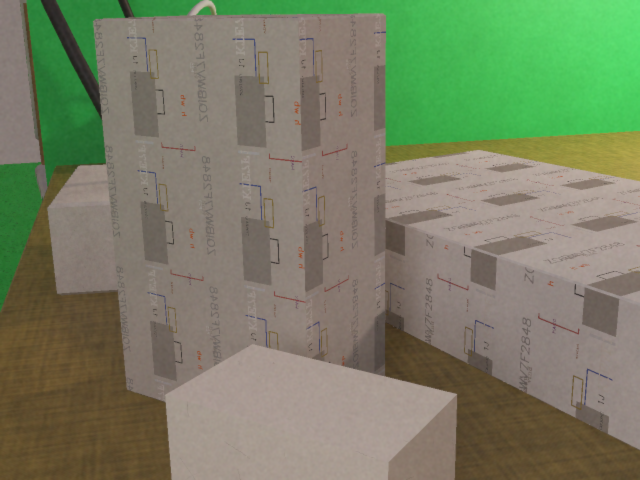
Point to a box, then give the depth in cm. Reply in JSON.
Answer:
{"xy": [245, 188], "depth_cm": 30.4}

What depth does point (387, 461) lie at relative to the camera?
0.663ft

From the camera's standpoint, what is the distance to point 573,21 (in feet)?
3.22

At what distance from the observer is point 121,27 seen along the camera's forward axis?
318 millimetres

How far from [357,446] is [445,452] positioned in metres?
0.04

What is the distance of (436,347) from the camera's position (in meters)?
0.41

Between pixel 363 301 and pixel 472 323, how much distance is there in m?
0.07

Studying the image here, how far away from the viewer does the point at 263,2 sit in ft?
2.93

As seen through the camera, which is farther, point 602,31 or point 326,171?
point 602,31

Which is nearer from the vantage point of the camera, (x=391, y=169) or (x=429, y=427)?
(x=429, y=427)

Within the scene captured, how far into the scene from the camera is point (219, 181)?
0.31m

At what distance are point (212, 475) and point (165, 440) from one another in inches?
3.80

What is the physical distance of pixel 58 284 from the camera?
0.49 metres

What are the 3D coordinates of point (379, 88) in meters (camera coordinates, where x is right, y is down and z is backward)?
(0.023, -0.059, -0.326)

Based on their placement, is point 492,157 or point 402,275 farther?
point 492,157

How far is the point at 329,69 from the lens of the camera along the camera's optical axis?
0.29 metres

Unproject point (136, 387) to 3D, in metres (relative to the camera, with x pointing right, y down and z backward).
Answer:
(-0.081, 0.065, -0.366)

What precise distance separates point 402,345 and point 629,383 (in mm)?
126
